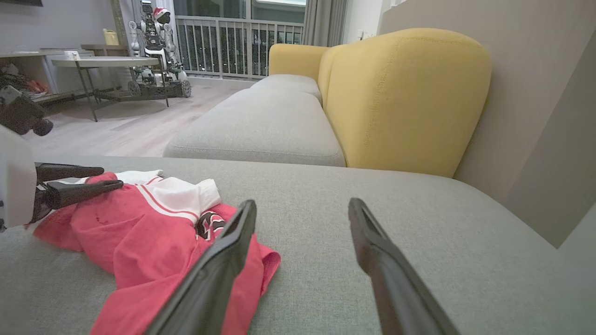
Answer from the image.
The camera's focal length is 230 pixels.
How far are the spot at column 101, row 129 and the spot at column 185, row 41 from each other?
1) 1.50 m
2) 2.74 m
3) 5.00 m
4) 0.82 m
-> 2
How much further from the camera does the spot at column 186, row 99 appear to be than the spot at column 497, row 166?
1) 1.22 m
2) 0.36 m
3) 0.66 m
4) 2.24 m
-> 4
what depth is the spot at column 233, row 51 at
1) 3.64 m
2) 2.13 m
-> 1
Of the two, the spot at column 221, row 93 and the spot at column 101, row 129, which one is farther back?
1) the spot at column 101, row 129
2) the spot at column 221, row 93
-> 2
I'd like the distance from the camera to the spot at column 237, row 237.
1) 0.08 m
2) 0.04 m
3) 0.36 m
4) 0.17 m
-> 1
